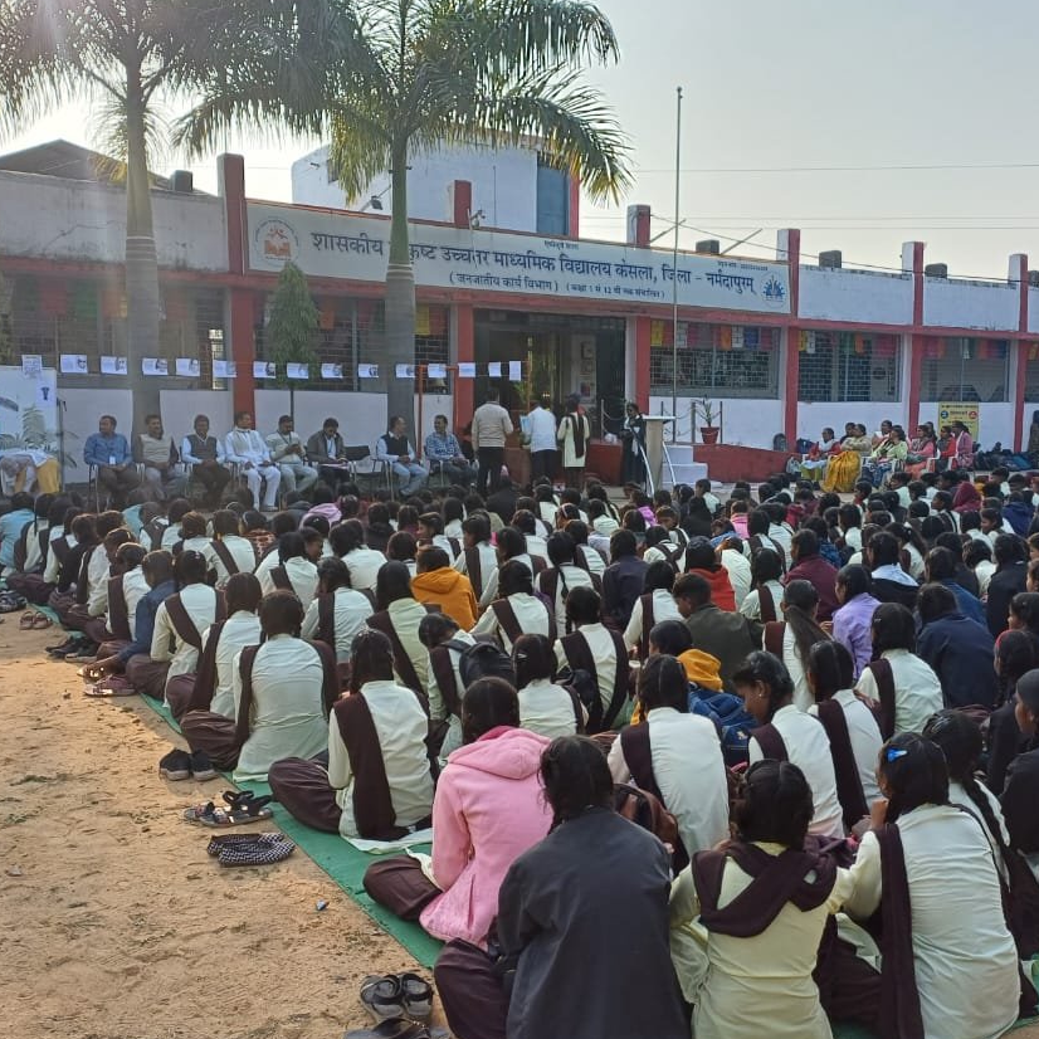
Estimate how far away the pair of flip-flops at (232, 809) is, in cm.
517.6
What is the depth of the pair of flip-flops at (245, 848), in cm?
479.7
